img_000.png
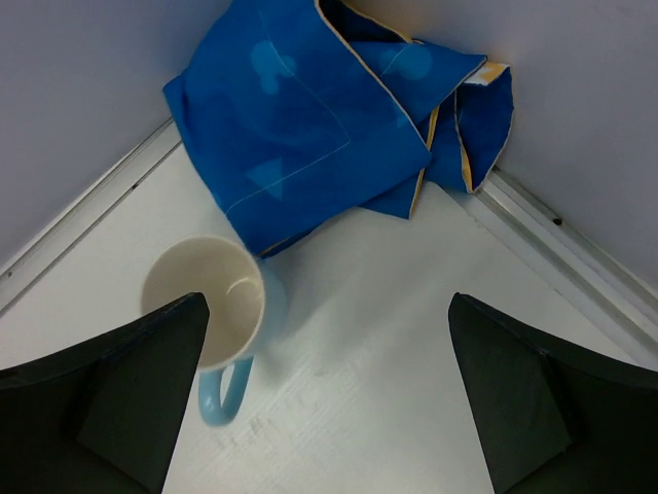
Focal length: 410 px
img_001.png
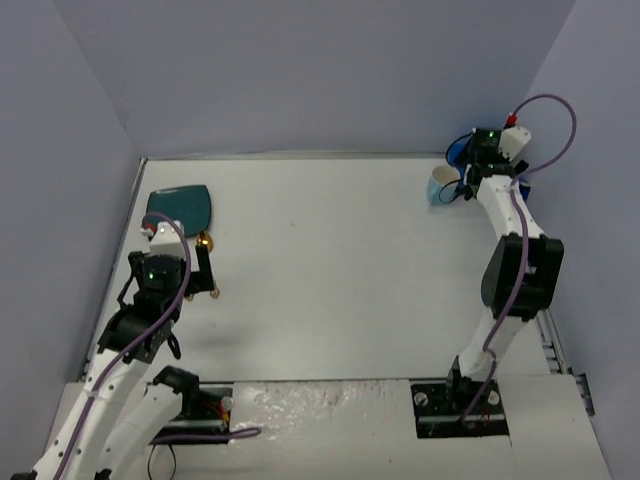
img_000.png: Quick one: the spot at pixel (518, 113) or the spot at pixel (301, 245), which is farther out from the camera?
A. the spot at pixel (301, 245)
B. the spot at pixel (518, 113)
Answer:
A
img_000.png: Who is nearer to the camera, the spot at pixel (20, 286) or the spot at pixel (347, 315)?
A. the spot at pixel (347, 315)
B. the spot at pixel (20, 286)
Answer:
A
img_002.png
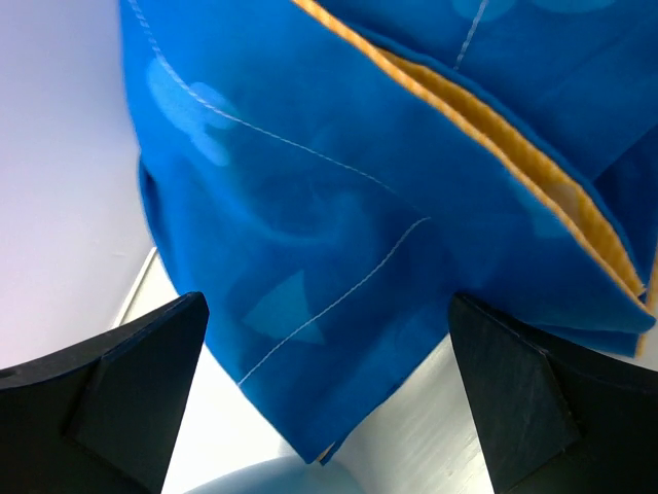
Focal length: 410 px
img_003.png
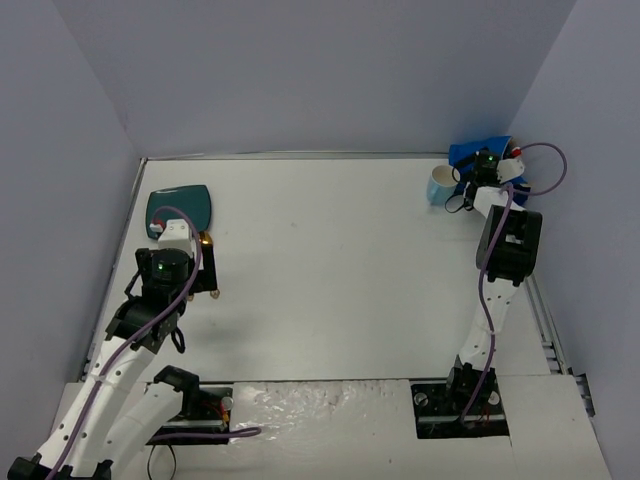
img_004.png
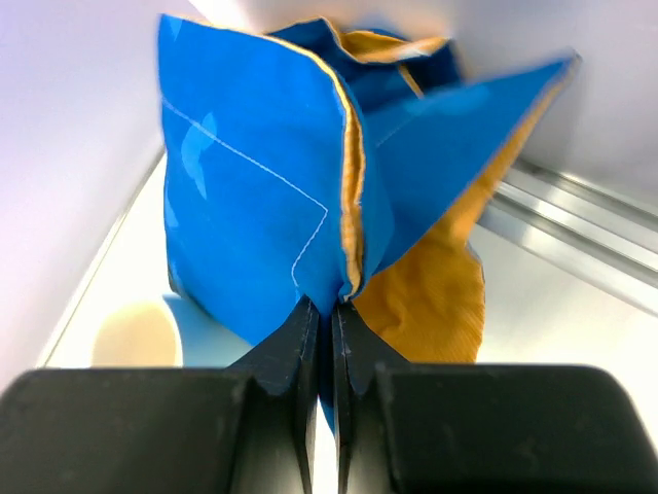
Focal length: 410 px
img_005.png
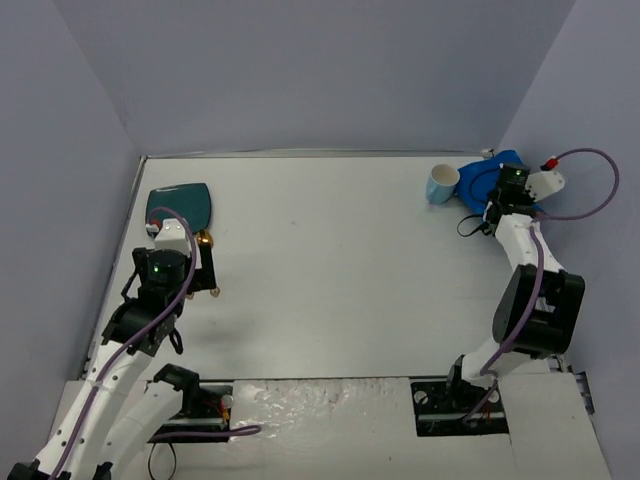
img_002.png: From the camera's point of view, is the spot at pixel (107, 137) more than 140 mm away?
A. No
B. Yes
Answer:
B
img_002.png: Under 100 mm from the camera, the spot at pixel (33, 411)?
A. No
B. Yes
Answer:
B
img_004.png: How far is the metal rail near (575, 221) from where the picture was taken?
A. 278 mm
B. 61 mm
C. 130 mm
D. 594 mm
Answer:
A
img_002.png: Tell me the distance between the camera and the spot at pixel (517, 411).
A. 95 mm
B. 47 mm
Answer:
A
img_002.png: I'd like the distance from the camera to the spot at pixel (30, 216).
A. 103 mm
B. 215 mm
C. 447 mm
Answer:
B
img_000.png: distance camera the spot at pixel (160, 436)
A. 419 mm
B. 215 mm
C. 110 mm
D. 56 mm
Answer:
C
